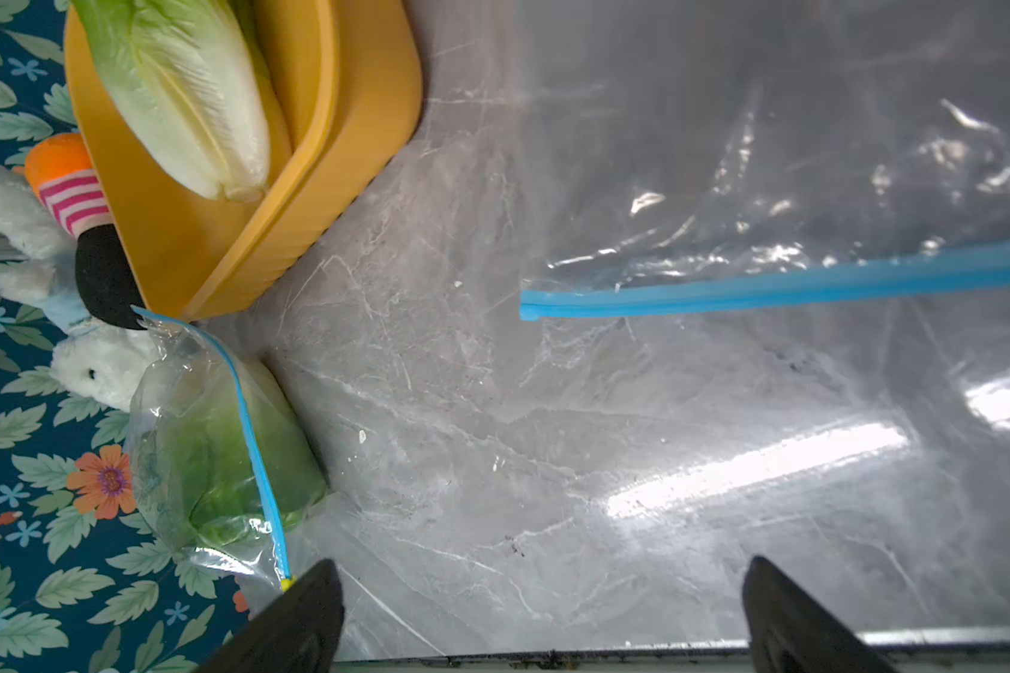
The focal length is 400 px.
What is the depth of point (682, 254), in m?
0.177
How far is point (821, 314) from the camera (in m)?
0.156
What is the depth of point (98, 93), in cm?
35.2
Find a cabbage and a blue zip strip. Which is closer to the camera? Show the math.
Cabbage: pixel (171, 48), depth ≈ 22.7 cm
Blue zip strip: pixel (875, 281), depth ≈ 14.5 cm
Depths: 14.5 < 22.7
Answer: blue zip strip
